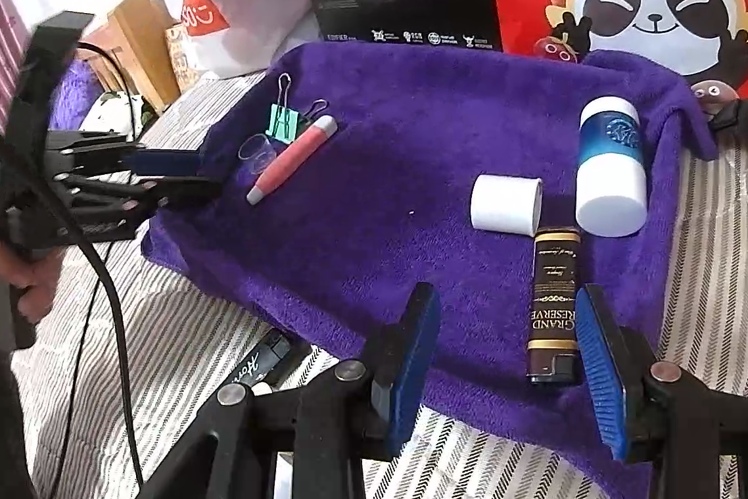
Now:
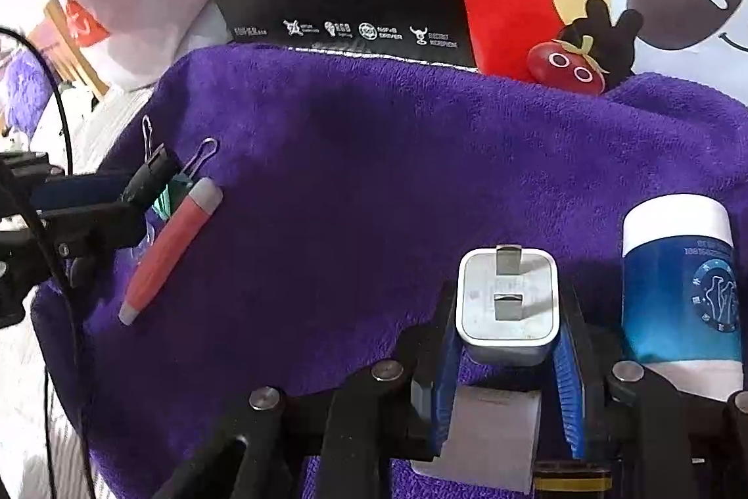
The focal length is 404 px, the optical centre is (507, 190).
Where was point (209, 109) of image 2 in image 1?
[318, 82]
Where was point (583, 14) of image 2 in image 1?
[561, 21]
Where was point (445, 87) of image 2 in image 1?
[488, 60]
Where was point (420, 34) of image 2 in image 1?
[469, 40]
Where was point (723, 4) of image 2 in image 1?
[630, 8]
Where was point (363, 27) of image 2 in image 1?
[431, 36]
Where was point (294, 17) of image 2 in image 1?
[380, 28]
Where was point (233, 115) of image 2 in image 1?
[339, 84]
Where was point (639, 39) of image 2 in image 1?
[591, 31]
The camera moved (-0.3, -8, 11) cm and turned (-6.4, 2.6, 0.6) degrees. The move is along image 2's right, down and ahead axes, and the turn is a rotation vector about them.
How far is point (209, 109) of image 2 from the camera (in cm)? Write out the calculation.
In image 1: (318, 82)
Lens distortion: too large to triangulate
Depth ≈ 18.9 cm
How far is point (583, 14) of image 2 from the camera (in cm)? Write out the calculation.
In image 1: (561, 21)
Lens distortion: too large to triangulate
Depth ≈ 13.2 cm
